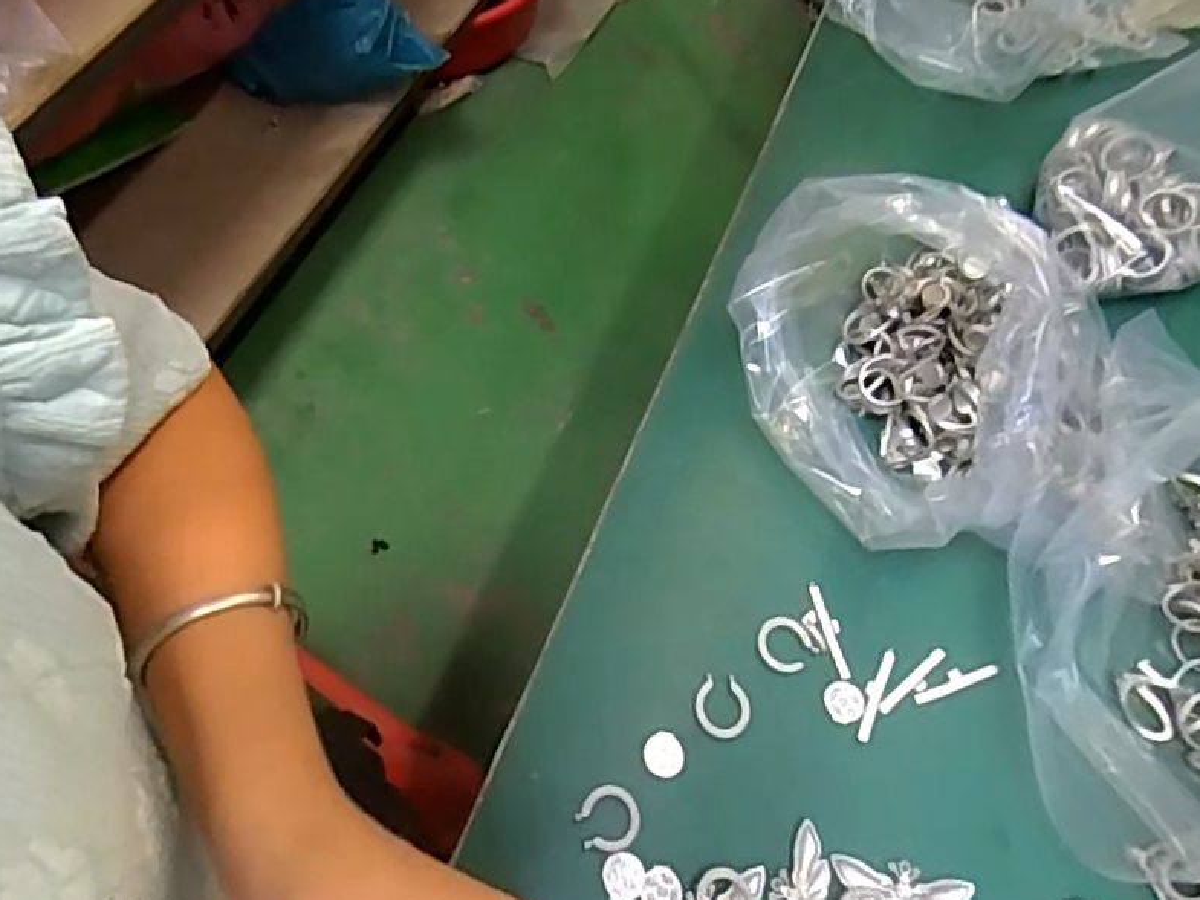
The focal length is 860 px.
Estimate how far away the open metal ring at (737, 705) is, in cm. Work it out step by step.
Edges: (729, 675), (729, 741)
Physical size ≈ 2.6 cm
Size in the image = 741 - 675 = 66 px
Depth = focal length · physical size / size in the image = 860 · 2.6 / 66 = 33.9 cm
